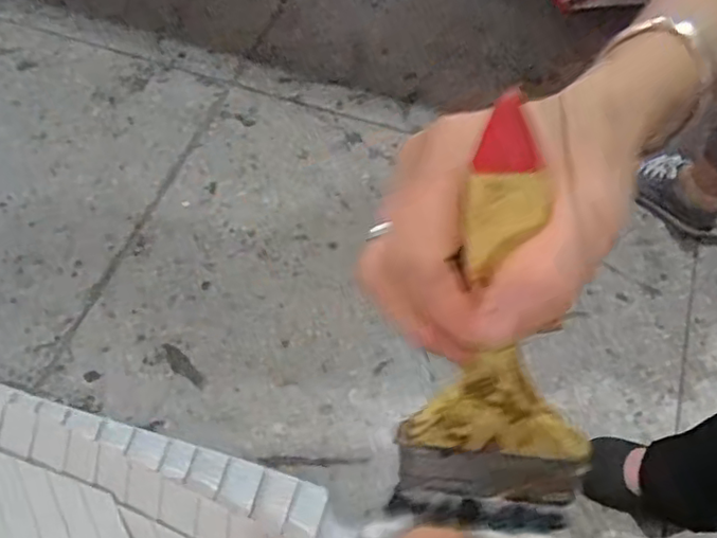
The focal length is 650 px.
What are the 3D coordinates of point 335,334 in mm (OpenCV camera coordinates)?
(-41, 114, 1126)

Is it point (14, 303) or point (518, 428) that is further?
point (14, 303)

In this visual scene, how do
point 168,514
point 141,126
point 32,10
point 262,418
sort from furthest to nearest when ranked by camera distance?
point 32,10 > point 141,126 > point 262,418 > point 168,514

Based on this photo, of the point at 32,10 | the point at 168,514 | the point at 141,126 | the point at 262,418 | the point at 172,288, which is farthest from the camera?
the point at 32,10

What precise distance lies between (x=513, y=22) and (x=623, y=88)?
149.8 cm

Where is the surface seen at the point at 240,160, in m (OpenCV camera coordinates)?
(-0.243, -0.224, 1.347)

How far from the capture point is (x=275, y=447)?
1010 mm

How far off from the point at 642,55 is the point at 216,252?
1.040m

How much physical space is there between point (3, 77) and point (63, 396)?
2.795ft

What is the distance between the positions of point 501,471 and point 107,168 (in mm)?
1257

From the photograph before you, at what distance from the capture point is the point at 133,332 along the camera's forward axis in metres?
1.125

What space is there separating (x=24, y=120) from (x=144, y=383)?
27.45 inches

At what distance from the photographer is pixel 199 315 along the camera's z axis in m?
1.141

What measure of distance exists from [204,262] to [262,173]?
237mm

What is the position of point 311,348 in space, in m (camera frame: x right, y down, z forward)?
(-0.080, 0.138, 1.109)

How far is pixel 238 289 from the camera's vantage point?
3.824 ft

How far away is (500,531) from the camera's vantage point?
0.261 m

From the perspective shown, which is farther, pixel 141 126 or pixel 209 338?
pixel 141 126

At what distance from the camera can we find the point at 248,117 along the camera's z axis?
142.0cm

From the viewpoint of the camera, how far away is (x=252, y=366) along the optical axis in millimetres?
1092

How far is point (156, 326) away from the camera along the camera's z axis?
113.4 centimetres

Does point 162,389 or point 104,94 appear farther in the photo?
point 104,94

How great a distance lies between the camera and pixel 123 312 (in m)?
1.150
